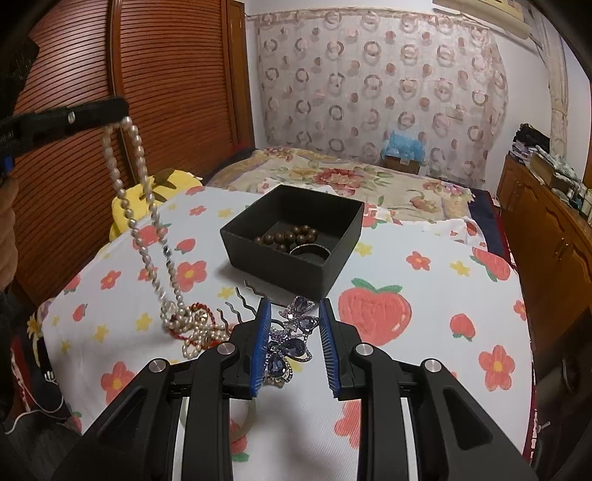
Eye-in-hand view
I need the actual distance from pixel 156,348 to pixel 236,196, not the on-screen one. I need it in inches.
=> 12.5 inches.
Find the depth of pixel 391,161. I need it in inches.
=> 63.8 inches.
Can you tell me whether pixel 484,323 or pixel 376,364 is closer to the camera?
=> Pixel 376,364.
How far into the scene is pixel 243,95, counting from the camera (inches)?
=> 69.5 inches.
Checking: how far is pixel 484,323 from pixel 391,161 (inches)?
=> 68.3 inches.
